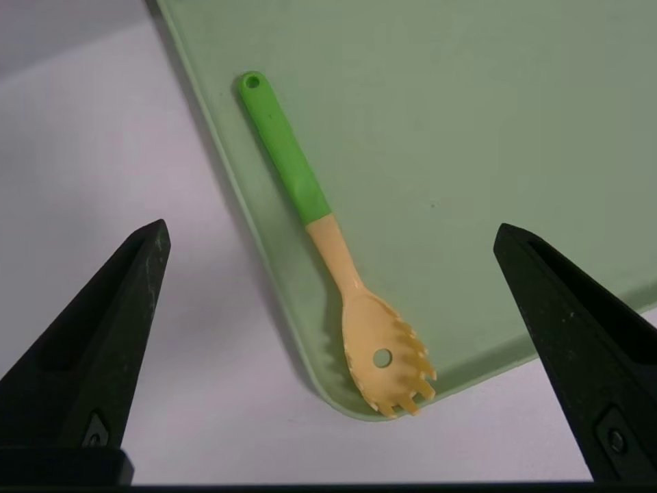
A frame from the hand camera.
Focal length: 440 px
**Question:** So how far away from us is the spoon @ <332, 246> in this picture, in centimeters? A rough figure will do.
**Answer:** 21 cm from the camera.

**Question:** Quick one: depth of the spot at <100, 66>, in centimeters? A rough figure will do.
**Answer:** I'd estimate 21 cm.

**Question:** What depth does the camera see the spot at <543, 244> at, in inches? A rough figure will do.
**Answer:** Approximately 4 in.

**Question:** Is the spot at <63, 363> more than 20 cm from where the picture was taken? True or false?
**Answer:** False

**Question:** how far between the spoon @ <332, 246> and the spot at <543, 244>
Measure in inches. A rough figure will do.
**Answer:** Roughly 4 in.

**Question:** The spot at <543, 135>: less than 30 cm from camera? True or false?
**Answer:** True

